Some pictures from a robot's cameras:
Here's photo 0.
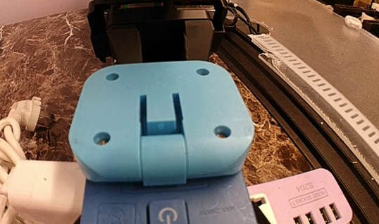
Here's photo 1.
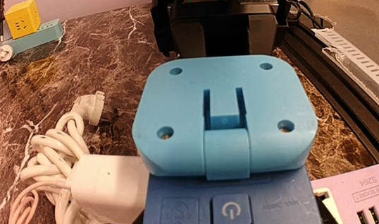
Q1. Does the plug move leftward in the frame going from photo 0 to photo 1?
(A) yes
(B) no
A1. B

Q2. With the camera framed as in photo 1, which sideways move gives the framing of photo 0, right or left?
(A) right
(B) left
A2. A

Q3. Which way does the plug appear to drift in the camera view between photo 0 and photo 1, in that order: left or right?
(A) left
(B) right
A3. B

